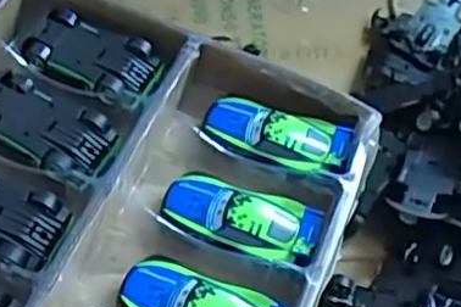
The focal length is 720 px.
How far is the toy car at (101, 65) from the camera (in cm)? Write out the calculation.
Edge pixels: (30, 34), (159, 83)
Real span ≈ 10.7 cm
Span in the image = √((159 - 30)² + (83 - 34)²) = 138 px
Distance = focal length · real span / span in the image = 720 · 10.7 / 138 = 55.8 cm
